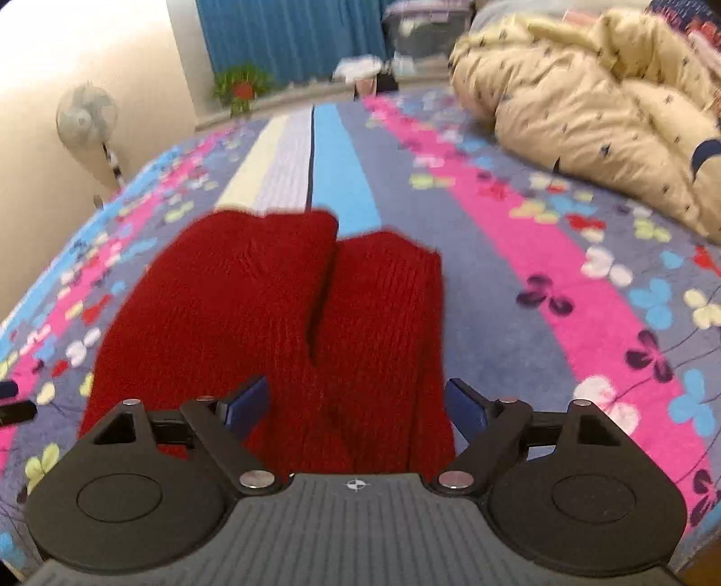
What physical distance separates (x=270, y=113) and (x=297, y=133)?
1.07 metres

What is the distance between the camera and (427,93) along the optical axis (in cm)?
136.6

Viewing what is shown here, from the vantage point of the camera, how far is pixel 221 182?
0.75 m

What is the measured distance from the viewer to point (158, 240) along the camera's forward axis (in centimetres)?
56.0

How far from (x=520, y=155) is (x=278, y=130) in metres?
0.88

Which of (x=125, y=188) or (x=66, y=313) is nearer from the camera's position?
(x=66, y=313)

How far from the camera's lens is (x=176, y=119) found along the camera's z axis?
5.696 feet

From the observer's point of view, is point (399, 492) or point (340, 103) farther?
point (340, 103)

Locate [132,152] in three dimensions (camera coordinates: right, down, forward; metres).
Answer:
(-1.517, -1.003, 1.759)

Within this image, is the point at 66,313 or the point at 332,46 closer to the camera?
the point at 66,313

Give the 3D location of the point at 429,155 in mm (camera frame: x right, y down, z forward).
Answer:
(157, -309, 666)

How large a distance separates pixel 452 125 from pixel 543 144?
0.41 meters

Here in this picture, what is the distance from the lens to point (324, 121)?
1119 mm

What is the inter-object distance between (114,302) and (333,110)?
1205mm

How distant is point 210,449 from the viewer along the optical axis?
6.4 centimetres

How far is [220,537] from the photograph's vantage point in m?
0.04

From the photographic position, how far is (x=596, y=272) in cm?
31.4
